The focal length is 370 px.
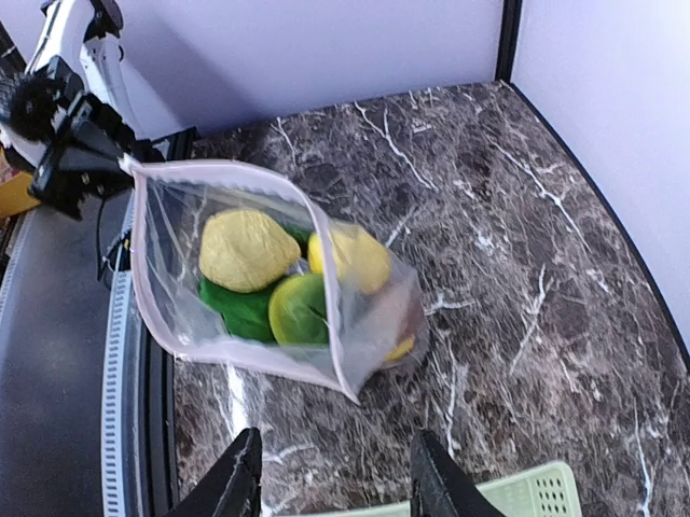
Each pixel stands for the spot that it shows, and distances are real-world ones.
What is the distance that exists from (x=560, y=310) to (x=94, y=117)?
565 mm

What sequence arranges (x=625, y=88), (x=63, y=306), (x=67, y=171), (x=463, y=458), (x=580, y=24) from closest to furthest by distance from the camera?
(x=67, y=171) < (x=463, y=458) < (x=625, y=88) < (x=580, y=24) < (x=63, y=306)

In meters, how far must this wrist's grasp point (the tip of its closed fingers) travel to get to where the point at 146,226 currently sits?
0.183

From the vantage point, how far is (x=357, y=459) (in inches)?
14.63

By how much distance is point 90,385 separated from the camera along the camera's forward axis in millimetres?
452

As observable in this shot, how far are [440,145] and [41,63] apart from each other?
614mm

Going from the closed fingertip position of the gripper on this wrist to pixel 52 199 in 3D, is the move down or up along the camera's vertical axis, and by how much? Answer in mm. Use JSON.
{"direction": "up", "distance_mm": 99}

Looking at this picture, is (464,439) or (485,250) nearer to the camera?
(464,439)

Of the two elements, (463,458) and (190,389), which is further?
(190,389)

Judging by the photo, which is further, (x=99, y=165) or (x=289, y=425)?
(x=289, y=425)

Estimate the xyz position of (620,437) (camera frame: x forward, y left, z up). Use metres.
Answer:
(0.323, -0.351, -0.220)

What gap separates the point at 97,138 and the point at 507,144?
62.1 centimetres

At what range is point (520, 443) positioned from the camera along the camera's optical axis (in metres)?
0.350

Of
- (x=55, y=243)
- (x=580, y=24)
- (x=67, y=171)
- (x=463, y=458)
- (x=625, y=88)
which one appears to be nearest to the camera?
(x=67, y=171)

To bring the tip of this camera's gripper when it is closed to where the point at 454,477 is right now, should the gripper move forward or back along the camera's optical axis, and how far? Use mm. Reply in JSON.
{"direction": "back", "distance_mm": 27}

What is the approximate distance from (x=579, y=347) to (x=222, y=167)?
45.6 cm

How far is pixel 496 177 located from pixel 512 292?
0.210 metres

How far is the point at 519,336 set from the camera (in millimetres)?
418

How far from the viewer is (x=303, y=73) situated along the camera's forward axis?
688 millimetres

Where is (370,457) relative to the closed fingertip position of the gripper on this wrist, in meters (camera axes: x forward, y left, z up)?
(0.278, -0.039, -0.169)

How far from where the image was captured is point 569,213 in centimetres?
50.0

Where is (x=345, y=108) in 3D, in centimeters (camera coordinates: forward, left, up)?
(70.2, -2.1, 30.4)

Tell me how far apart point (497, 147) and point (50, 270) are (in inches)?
34.88

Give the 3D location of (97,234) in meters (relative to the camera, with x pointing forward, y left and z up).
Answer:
(0.614, 0.460, 0.048)

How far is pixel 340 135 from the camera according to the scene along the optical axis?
0.657 metres

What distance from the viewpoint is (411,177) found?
1.898 feet

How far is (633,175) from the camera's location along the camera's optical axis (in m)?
0.440
